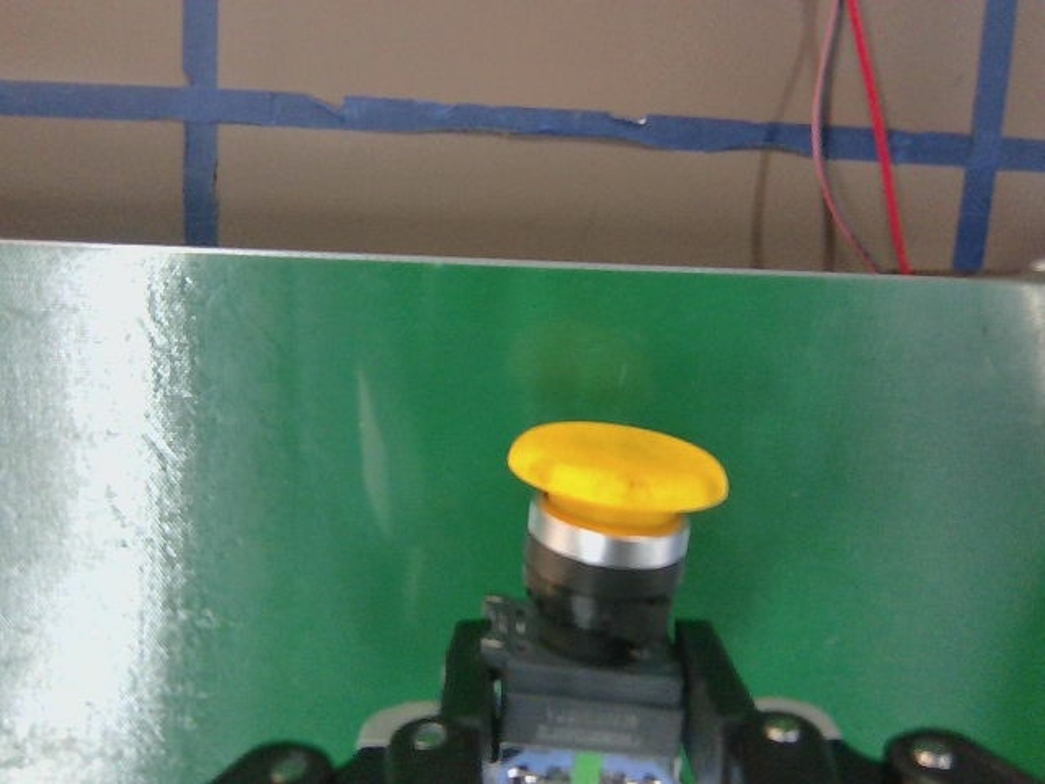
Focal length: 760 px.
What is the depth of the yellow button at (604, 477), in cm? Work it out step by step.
Real size ≈ 4.2 cm
Edge pixels: (509, 460), (724, 499)
Apparent size = √((724 − 509)² + (499 − 460)²) = 219 px
Depth = focal length × real size / apparent size = 760 × 4.2 / 219 = 14.6 cm
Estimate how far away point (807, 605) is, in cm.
18.3
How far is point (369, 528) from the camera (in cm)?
17.5
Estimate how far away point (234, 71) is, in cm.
22.1
